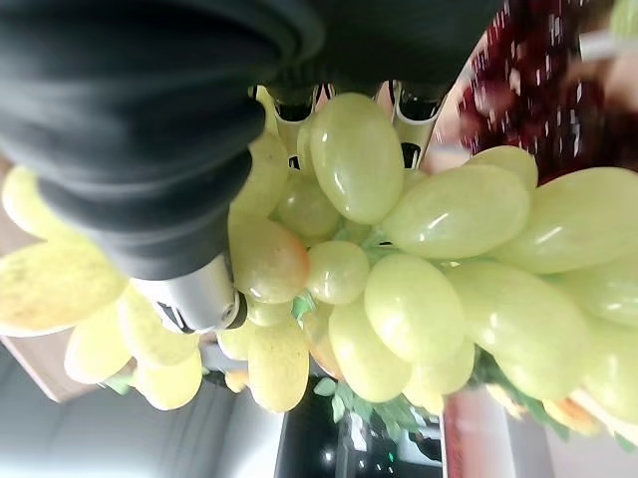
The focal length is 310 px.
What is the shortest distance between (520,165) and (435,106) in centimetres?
3.4

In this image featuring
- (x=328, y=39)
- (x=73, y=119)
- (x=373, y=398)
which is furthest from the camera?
(x=373, y=398)

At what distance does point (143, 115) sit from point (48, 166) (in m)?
0.016

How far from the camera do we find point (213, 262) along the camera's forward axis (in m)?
0.070

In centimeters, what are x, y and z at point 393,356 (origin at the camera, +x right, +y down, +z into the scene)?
(2.7, 3.1, 9.6)

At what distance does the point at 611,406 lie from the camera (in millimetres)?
81

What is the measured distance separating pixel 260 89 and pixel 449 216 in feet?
0.275

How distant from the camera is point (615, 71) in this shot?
0.504 ft

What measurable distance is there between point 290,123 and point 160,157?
0.256 feet

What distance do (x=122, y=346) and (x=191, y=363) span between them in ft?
0.084

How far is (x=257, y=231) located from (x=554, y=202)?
7.7 centimetres

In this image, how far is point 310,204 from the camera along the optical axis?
0.334ft

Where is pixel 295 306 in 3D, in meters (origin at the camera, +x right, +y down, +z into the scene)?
(-0.003, 0.019, 0.115)

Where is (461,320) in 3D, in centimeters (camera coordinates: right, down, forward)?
(4.1, 1.7, 8.2)

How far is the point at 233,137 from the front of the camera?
0.052 metres

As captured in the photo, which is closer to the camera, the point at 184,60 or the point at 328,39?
the point at 184,60

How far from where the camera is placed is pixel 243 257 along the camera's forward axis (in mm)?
89

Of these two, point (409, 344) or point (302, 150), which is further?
point (302, 150)

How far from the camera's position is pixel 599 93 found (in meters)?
0.159

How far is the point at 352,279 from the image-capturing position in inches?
3.62

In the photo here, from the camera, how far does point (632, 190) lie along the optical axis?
0.237 feet

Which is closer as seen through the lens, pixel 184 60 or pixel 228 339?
pixel 184 60

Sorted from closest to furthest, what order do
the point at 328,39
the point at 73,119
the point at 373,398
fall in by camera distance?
the point at 73,119, the point at 328,39, the point at 373,398
